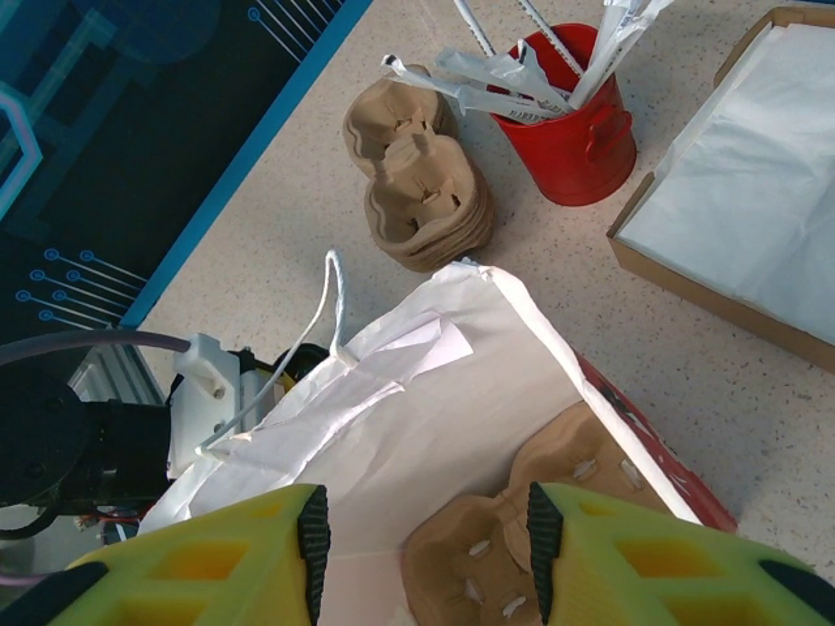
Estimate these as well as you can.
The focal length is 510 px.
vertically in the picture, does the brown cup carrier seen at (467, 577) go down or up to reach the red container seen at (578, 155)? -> up
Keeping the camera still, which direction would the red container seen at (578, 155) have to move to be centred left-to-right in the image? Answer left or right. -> left
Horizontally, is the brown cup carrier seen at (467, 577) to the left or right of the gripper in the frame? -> right
